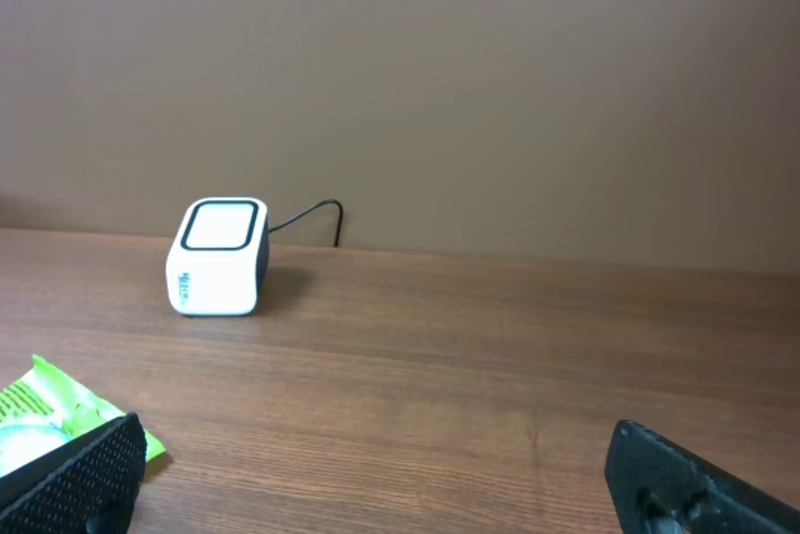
Query: How far does the arm still need to advance before the fingertips are even with the green snack bag at (11, 429)? Measure in m. Roughly is fine.
Result: 0.15 m.
Query: Looking at the image, is the green snack bag at (11, 429) situated on the gripper's left or right?
Result: Left.
